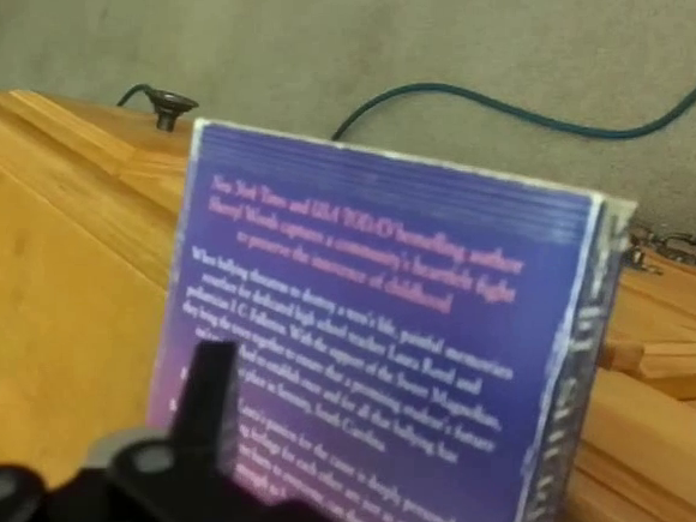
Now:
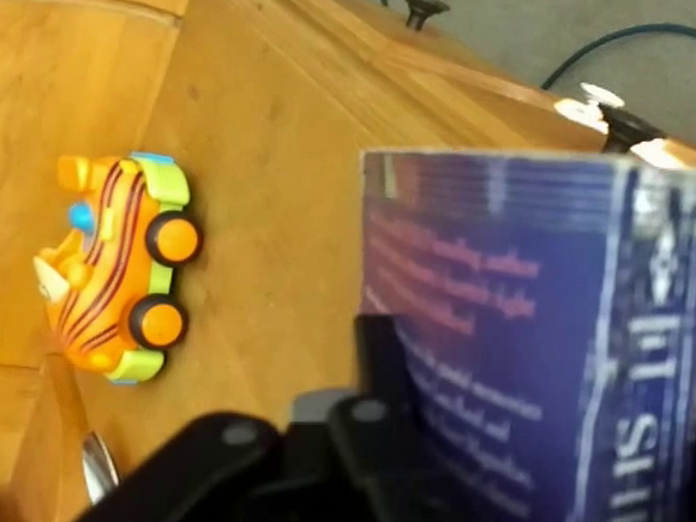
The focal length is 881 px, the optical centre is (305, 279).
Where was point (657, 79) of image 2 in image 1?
[422, 137]
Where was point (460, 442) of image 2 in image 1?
moved
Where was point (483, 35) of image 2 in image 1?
[255, 116]
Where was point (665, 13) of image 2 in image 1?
[417, 74]
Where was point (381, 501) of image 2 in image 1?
on the gripper
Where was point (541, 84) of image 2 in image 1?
hidden
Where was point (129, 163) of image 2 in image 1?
out of view
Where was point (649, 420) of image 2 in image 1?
moved
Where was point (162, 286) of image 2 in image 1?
out of view
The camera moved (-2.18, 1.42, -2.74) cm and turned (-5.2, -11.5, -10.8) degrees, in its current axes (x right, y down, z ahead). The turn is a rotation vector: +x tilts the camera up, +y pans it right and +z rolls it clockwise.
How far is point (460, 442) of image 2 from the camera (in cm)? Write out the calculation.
Same point in image 1: it moved, so can't triangulate
Depth ~ 13.0 cm
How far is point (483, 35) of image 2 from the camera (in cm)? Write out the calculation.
Same point in image 1: (255, 116)
Lens distortion: small
With the camera's turn undone = (255, 116) rotated by (5.2, 11.5, 10.8) degrees = (473, 40)
Disparity in x = 473 - 483 = -10 px
Pixels from centre = 473 - 305 = 168 px
Depth = (focal length * move right - pixels from centre * move ahead) / disparity = (881 * (-2.18) - 168 * (-2.74)) / (-10) = (-1920.58 - (-460.32)) / (-10) = -1460.26 / (-10) = 146.0 cm
